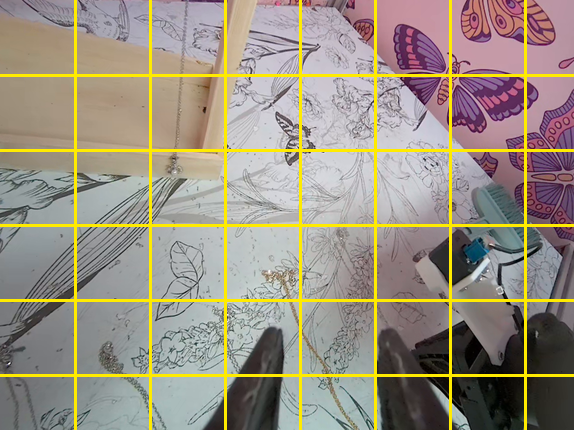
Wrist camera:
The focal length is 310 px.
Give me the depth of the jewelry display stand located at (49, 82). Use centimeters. 32.5
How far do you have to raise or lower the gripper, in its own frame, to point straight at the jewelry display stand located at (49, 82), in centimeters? 1.9 up
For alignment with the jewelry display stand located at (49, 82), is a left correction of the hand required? yep
